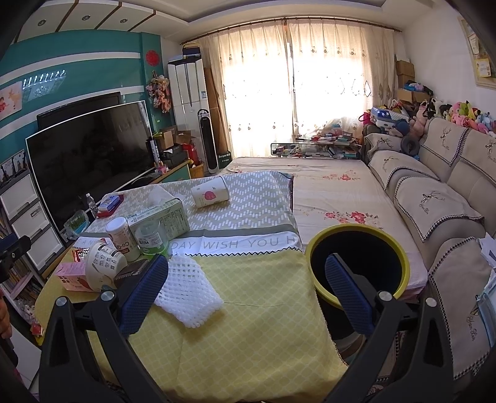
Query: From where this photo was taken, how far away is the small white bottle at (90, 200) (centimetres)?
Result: That's 114.0 cm.
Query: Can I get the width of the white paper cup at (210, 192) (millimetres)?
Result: 56 mm
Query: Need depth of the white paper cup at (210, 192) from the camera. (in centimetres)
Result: Maybe 44.5 cm.
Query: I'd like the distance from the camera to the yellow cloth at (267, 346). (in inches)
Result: Close to 6.9 in.
